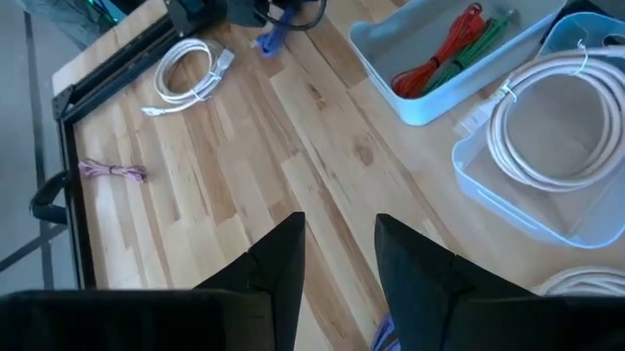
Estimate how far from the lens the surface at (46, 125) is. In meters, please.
2.275 m.
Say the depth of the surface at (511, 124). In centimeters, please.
36.7 cm.
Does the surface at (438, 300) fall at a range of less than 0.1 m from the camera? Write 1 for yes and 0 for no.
1
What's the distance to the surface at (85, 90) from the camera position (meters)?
0.661 m.
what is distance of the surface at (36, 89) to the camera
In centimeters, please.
245.4 cm.
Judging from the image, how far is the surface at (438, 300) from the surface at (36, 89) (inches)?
131.2 in.
